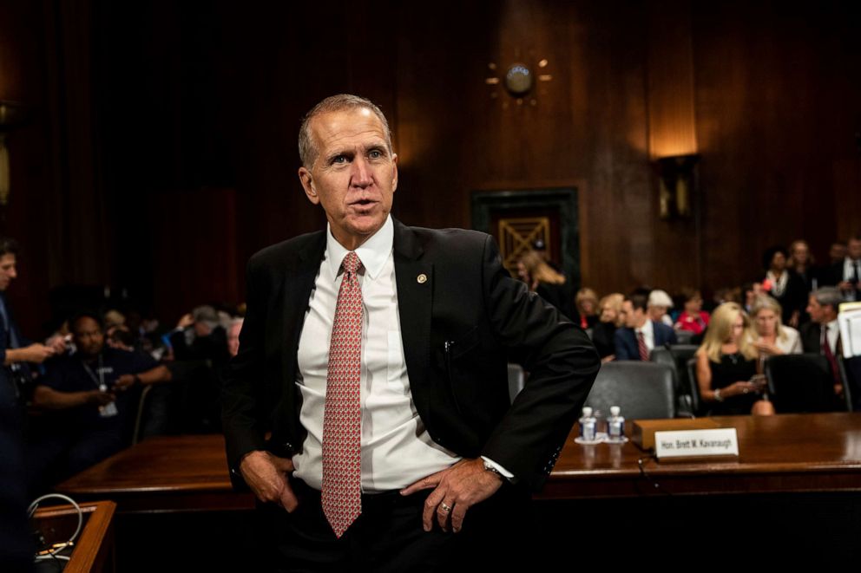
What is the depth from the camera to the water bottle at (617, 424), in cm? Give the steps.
Opposite edges: (614, 405), (617, 442)
Physical size parallel to the image plane ≈ 13.1 cm
Size in pixels = sqrt((617 - 614)^2 + (442 - 405)^2) = 37 px
Focal length ≈ 870 px
Depth = focal length * physical size / size in pixels = 870 * 13.1 / 37 = 308.0 cm
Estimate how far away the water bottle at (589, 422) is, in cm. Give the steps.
Opposite edges: (587, 406), (588, 443)
Physical size parallel to the image plane ≈ 13.3 cm
Size in pixels = sqrt((588 - 587)^2 + (443 - 406)^2) = 37 px
Depth = focal length * physical size / size in pixels = 870 * 13.3 / 37 = 312.7 cm
